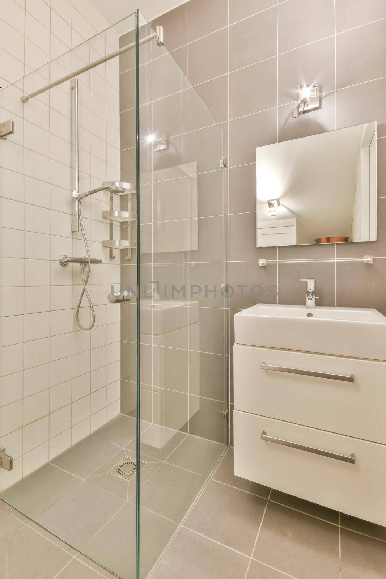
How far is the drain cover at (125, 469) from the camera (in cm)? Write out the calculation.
Edges: (110, 472), (145, 462)
True size ~ 12.5 cm
Apparent size = sqrt((145 - 110)**2 + (472 - 462)**2) = 36 px
Focal length ~ 280 px
Distance = focal length * true size / apparent size = 280 * 12.5 / 36 = 97.2 cm
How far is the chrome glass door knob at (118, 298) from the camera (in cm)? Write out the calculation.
Edges: (107, 298), (131, 296)
True size ~ 7.9 cm
Apparent size = sqrt((131 - 107)**2 + (298 - 296)**2) = 24 px
Distance = focal length * true size / apparent size = 280 * 7.9 / 24 = 92.2 cm
